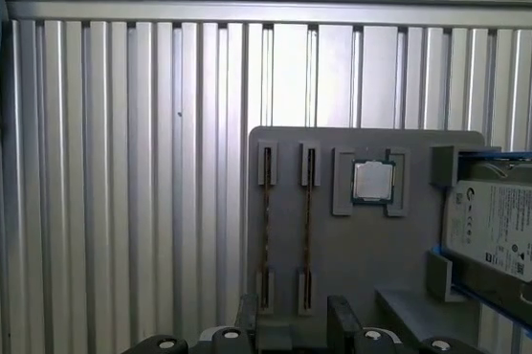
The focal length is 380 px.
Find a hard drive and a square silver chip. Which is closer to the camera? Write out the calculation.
Hard drive: at (506, 229), depth ≈ 24.6 cm
Square silver chip: at (374, 181), depth ≈ 31.8 cm
Comparison: 24.6 < 31.8
Closer: hard drive
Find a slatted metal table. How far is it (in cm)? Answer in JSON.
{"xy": [132, 195], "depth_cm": 33.6}
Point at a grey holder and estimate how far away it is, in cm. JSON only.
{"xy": [362, 272], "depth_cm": 33.6}
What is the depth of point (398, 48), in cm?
33.1
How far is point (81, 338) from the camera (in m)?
0.34
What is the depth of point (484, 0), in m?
0.32
